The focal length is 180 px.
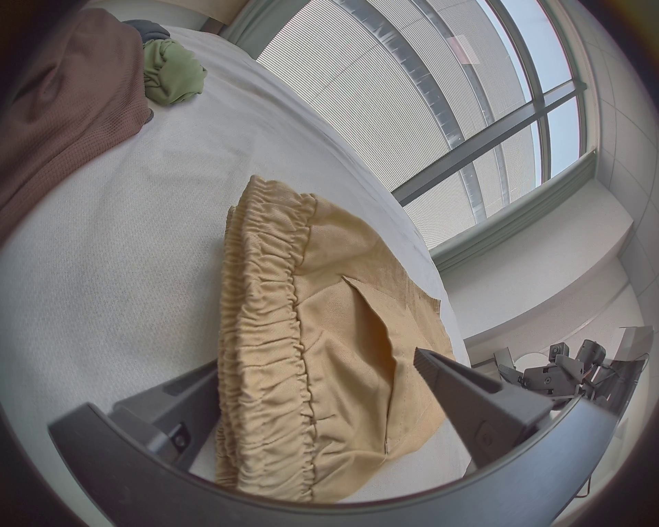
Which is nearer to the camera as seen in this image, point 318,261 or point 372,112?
point 318,261

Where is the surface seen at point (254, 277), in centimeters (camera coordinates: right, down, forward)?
(-2.6, 0.4, 5.9)

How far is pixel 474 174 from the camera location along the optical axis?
3.568 ft

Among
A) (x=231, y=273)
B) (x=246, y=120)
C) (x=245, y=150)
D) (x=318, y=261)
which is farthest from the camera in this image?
(x=246, y=120)

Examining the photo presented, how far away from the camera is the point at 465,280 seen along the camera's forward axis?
1627 millimetres

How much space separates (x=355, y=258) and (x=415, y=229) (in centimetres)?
127.5

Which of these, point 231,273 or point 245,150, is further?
point 245,150

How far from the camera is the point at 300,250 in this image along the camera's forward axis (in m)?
0.081

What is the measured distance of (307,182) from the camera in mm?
228

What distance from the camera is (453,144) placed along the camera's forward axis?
40.06 inches

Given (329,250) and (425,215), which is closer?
(329,250)

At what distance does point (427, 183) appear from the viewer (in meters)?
1.161

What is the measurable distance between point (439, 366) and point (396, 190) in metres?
1.504

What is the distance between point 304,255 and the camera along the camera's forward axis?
0.083m

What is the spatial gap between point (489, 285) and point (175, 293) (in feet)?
7.202

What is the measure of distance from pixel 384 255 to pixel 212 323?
0.148 meters

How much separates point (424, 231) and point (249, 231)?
5.760 ft

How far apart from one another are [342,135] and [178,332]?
4.208 feet

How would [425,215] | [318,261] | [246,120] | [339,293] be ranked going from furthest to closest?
[425,215], [246,120], [339,293], [318,261]

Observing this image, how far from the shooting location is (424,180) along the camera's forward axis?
3.886ft

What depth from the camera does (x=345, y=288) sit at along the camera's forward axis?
0.118m

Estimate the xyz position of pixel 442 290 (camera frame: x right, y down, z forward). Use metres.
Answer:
(0.603, 0.138, 0.843)

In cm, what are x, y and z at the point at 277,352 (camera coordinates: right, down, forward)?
(-1.8, 3.0, 5.6)
